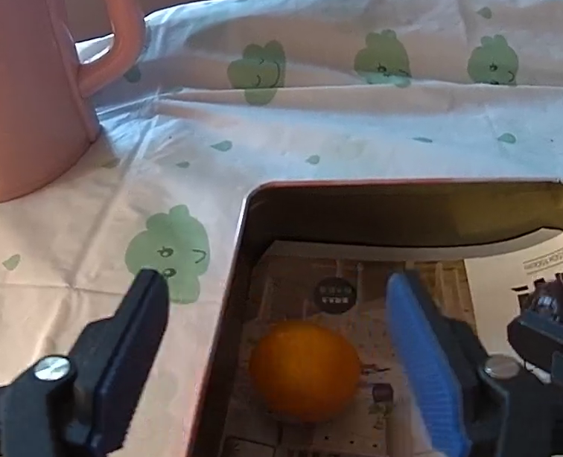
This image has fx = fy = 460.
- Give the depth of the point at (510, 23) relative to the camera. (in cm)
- I'd say 31.6 centimetres.
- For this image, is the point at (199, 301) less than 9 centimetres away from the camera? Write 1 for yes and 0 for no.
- 0
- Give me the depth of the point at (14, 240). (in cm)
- I'd estimate 24.4 centimetres.
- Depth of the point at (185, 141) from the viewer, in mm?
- About 300 millimetres.
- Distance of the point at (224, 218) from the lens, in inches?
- Somewhere near 9.6 inches.
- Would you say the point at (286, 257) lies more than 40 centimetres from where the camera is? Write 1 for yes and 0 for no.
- 0
